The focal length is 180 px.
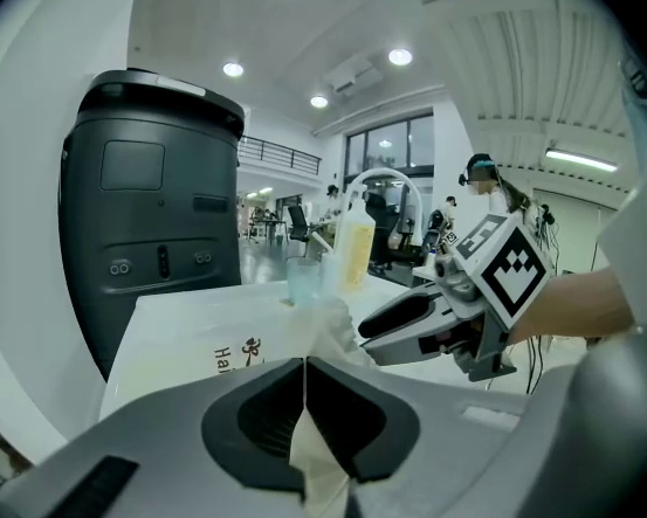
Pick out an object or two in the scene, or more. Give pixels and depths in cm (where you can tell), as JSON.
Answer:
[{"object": "dark machine", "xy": [148, 213], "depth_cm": 30.6}, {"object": "cloth", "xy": [310, 435]}]

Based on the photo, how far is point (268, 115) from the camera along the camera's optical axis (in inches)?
181.45

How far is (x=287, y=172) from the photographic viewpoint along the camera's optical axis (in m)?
5.627

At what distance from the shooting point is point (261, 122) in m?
4.582

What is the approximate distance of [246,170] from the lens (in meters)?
4.824

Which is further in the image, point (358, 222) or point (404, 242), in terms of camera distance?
point (404, 242)

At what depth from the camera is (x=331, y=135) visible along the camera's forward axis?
5792 mm

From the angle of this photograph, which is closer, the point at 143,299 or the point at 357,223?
the point at 143,299

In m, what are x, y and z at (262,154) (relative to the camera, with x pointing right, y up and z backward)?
(-1.846, 3.314, -4.949)

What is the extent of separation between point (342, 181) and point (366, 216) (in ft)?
19.879

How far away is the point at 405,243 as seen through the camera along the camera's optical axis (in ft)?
7.032

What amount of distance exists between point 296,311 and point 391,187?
5452 millimetres

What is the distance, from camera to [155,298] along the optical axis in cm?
25.4

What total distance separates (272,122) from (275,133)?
398 mm

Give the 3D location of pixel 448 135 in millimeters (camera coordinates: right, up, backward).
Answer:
(2947, 2886, -3260)

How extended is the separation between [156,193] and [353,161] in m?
6.453

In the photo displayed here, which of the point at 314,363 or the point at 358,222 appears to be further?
the point at 358,222

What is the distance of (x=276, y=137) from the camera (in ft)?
16.498
